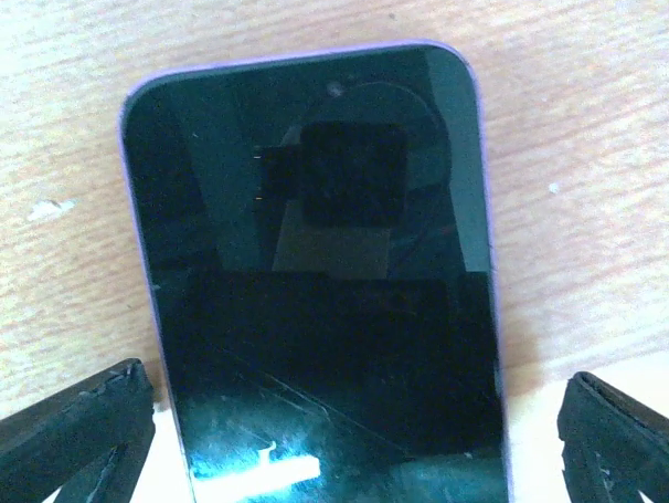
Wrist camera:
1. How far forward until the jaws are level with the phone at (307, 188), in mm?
About 16 mm.
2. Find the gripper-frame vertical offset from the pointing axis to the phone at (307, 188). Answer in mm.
40 mm up.
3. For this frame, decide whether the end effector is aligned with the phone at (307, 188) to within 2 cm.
No.
